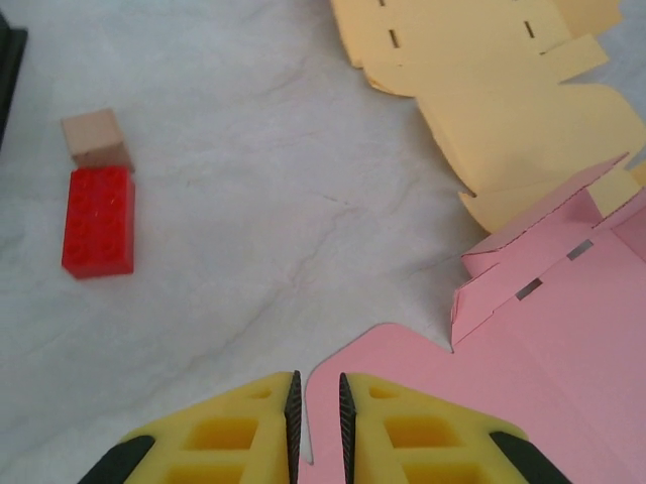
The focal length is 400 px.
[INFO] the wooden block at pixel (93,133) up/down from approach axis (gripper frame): 3 centimetres up
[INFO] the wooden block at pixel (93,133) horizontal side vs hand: left
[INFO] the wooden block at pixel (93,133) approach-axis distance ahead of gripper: 17 centimetres
